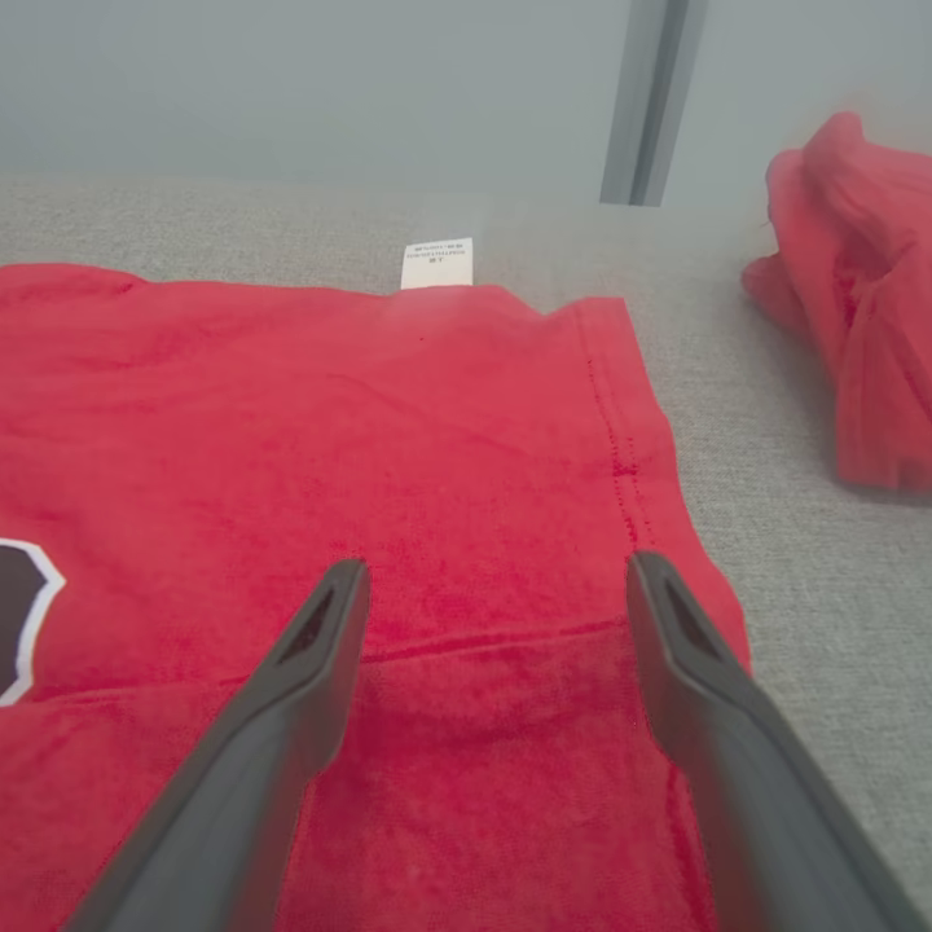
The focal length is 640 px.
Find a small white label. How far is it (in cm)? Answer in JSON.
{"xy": [434, 260], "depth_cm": 23.0}
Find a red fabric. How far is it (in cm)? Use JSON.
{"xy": [215, 435], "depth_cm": 16.7}
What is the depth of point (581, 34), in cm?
55.1
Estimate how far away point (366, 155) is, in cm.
61.7
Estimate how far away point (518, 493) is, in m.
0.16
